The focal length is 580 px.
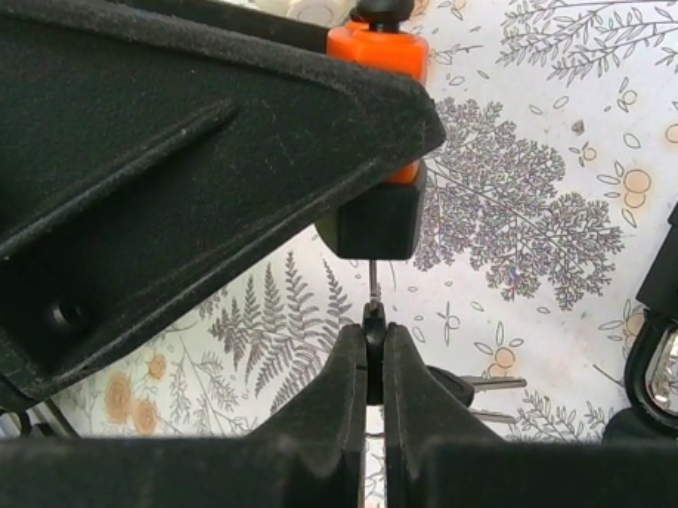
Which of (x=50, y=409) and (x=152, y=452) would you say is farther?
(x=50, y=409)

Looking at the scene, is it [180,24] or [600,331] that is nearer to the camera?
[180,24]

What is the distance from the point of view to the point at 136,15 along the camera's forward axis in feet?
0.289

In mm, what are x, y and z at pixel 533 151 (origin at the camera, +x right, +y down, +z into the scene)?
(91, -48, 266)

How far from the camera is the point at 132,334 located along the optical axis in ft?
0.324

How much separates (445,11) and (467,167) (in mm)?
91

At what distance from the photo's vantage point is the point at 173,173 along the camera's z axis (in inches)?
3.92

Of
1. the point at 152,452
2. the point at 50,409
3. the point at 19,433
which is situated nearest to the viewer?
the point at 152,452

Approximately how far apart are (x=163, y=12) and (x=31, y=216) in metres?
0.063

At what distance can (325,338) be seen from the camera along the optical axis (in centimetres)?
33.3

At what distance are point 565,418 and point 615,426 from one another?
2.3 centimetres

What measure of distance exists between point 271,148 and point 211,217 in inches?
0.63

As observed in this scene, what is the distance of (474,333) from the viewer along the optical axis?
10.74 inches

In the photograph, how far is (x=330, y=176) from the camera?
103 millimetres

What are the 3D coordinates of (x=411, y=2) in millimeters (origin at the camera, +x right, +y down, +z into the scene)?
(13, -44, 102)

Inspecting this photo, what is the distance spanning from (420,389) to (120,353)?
51 millimetres

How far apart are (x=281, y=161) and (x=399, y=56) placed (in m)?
0.028

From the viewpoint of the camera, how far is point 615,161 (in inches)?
9.48

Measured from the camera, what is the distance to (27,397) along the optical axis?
0.096 meters

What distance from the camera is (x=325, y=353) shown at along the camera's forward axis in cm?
33.2

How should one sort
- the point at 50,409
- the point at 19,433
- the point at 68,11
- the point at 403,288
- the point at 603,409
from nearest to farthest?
the point at 68,11, the point at 603,409, the point at 403,288, the point at 19,433, the point at 50,409

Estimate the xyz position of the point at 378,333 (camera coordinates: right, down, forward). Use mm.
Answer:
(9, 18, 133)

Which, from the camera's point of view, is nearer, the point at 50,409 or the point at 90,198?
the point at 90,198
